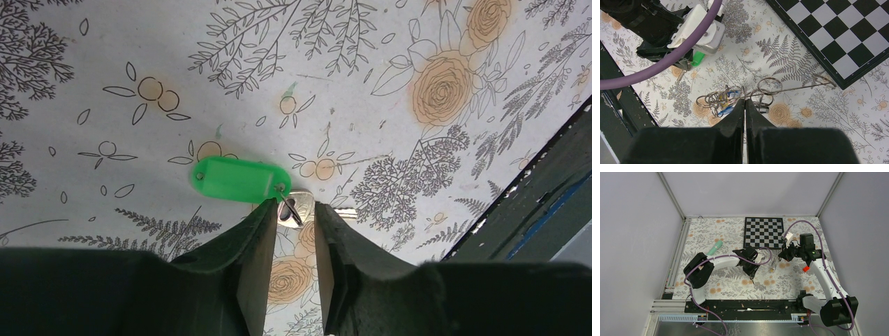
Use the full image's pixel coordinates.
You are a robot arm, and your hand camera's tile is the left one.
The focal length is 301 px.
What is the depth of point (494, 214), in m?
0.228
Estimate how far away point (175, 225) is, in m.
0.150
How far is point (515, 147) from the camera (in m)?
0.203
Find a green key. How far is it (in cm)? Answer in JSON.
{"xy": [240, 179], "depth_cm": 14.6}
